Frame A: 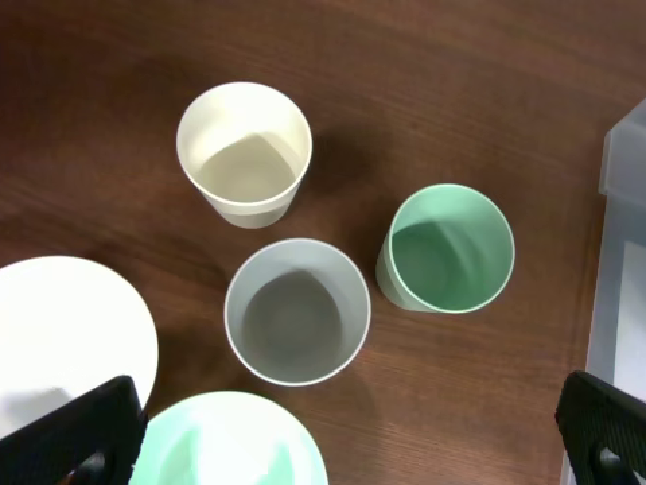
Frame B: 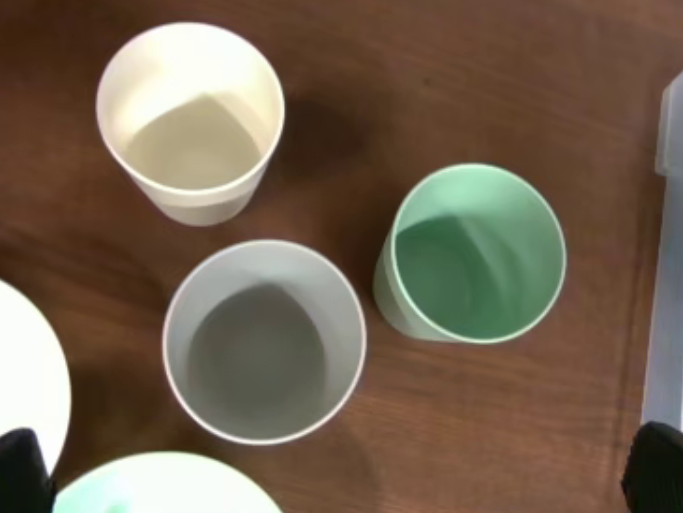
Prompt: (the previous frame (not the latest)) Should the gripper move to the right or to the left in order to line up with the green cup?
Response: right

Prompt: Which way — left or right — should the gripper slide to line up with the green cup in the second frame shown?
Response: right

